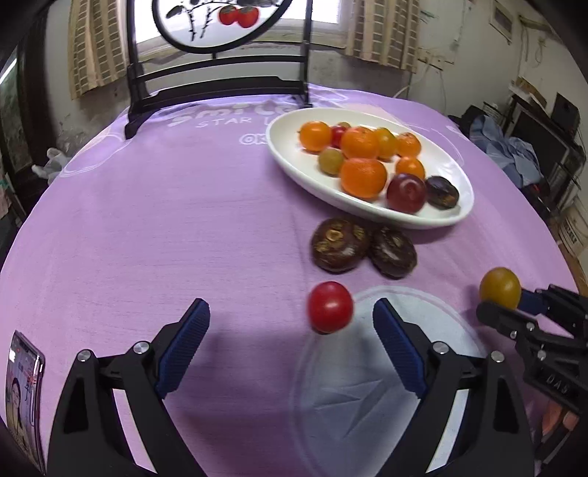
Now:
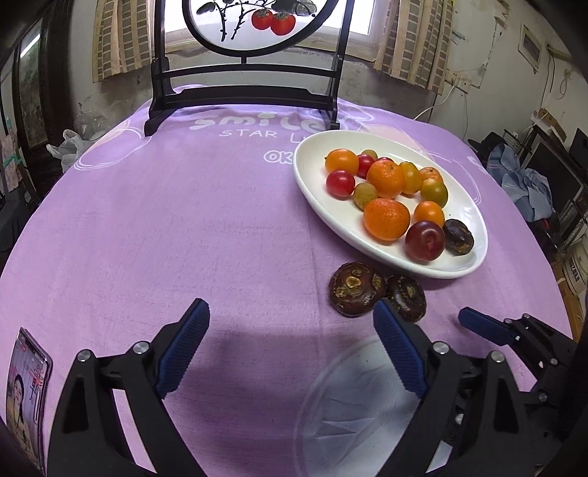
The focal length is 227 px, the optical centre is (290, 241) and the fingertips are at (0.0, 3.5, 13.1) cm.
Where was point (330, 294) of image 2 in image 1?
[312, 251]
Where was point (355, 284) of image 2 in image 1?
[337, 237]
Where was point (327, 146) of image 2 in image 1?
[299, 121]
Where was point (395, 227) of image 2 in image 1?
[372, 181]
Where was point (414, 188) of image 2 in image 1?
[390, 151]
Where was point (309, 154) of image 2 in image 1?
[283, 130]
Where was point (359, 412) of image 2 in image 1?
[361, 375]
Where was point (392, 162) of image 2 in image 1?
[365, 128]
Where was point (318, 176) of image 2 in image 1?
[293, 149]
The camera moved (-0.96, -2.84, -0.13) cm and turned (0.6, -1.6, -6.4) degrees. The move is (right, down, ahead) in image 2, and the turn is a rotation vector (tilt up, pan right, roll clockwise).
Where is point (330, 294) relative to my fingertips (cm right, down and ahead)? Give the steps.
Same point in image 1: (312, 251)
Lens distortion: small
Corrected for the turn = (312, 251) rotated by (-0.6, 1.6, 6.4) degrees = (317, 256)
Parallax in y = 256 - 294 = -38 px
Pixels from centre = 256 - 241 = 15 px
Depth = (focal length * move down - pixels from centre * move ahead) / parallax = (227 * (-2.84) - 15 * (-0.13)) / (-38) = (-644.68 - (-1.95)) / (-38) = -642.73 / (-38) = 16.9 cm
Right of the camera = (x - centre x) * depth / focal length = (330 - 290) * 16.9 / 227 = 3.0 cm
Down from the camera = (y - centre y) * depth / focal length = (294 - 241) * 16.9 / 227 = 3.9 cm
From the fingertips = (right, down, depth) - fingertips = (3.0, 3.9, 16.9) - (0.0, 3.5, 13.1) = (3.0, 0.4, 3.8) cm
Between the fingers? no
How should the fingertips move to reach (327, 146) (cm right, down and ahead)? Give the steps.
Same point in image 1: (299, 121)
Lens distortion: too large to triangulate
Depth by eye ≈ 28.3 cm
Right of the camera ≈ 4.9 cm
Down from the camera ≈ -12.9 cm
From the fingertips = (right, down, depth) - fingertips = (4.9, -12.9, 28.3) - (0.0, 3.5, 13.1) = (4.9, -16.4, 15.2) cm
Between the fingers? no
